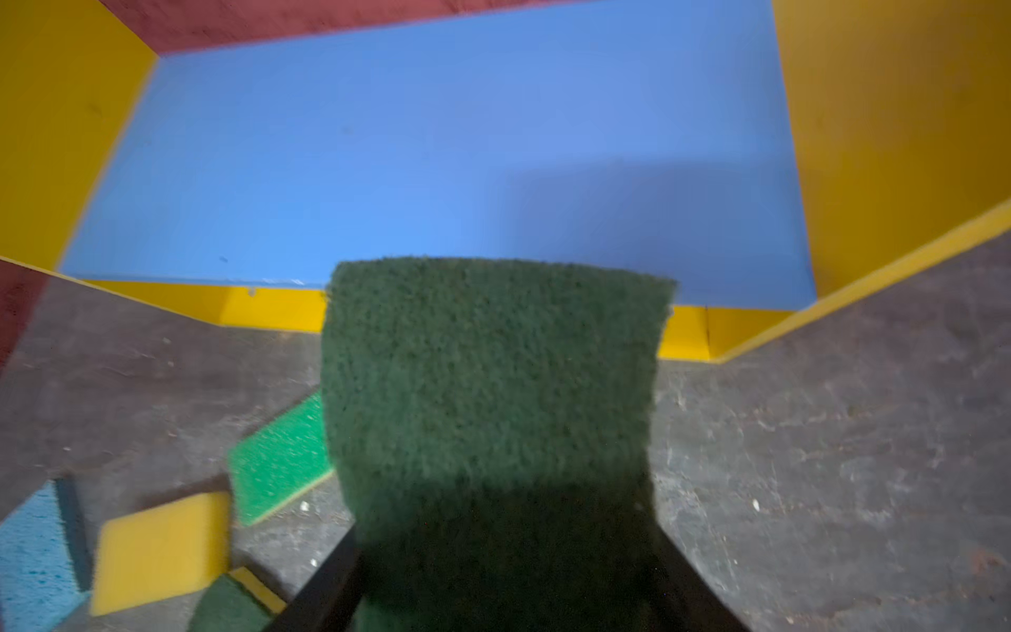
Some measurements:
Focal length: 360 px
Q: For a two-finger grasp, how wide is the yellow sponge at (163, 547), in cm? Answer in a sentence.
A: A grasp on the yellow sponge at (163, 547) requires a jaw opening of about 7.3 centimeters.
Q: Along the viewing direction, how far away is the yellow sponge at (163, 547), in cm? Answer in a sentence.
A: Relative to the camera, the yellow sponge at (163, 547) sits at a depth of 31.0 centimeters.
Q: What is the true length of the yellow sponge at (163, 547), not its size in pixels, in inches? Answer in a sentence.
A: Measured end to end, the yellow sponge at (163, 547) is approximately 4.6 inches.
